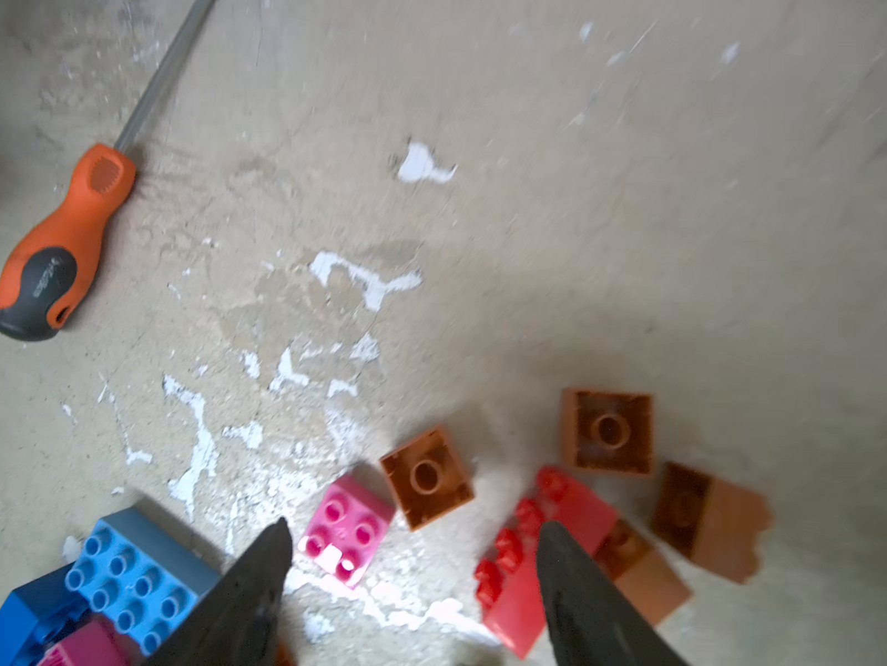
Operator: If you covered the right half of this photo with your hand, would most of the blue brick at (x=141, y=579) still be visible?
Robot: yes
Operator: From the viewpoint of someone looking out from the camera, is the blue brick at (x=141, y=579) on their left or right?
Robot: left
